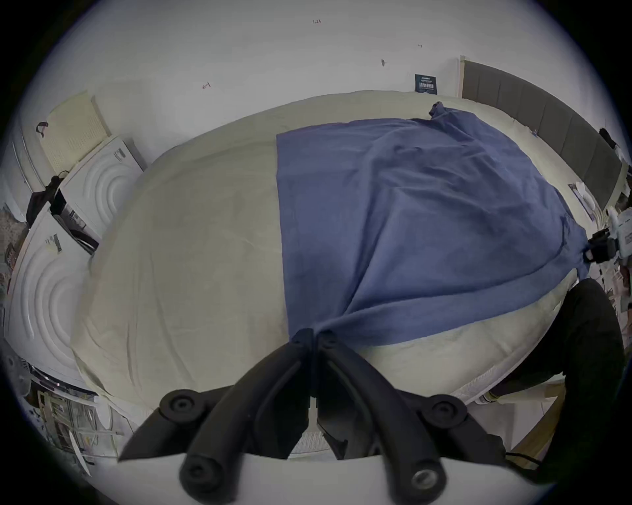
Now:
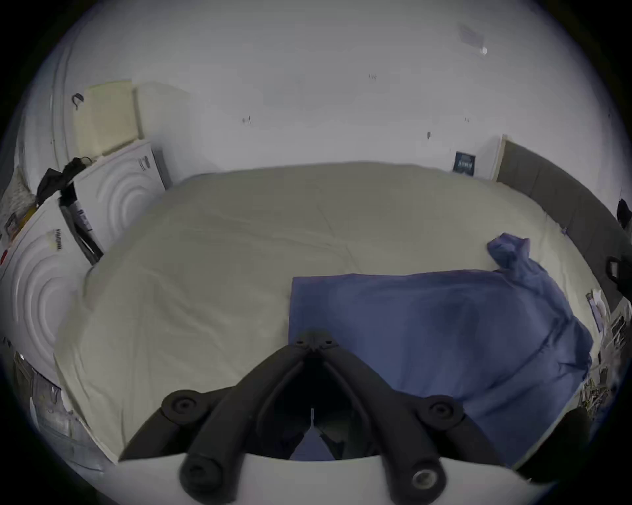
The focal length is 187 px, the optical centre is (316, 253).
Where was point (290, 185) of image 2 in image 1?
[256, 121]
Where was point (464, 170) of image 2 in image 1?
[426, 91]
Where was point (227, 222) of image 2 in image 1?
[207, 154]
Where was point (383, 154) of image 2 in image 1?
[340, 86]
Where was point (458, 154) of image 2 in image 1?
[417, 76]
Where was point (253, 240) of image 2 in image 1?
[230, 153]
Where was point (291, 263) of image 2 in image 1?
[261, 153]
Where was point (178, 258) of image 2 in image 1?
[171, 188]
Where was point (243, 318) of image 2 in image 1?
[228, 189]
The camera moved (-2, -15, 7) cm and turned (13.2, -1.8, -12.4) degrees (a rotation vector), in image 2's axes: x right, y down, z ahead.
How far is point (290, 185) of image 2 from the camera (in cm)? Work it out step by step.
Same point in image 1: (256, 121)
Lens distortion: too large to triangulate
Estimated depth ≈ 55.5 cm
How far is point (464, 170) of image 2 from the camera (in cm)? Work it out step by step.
Same point in image 1: (426, 91)
Lens distortion: too large to triangulate
Estimated depth ≈ 87.0 cm
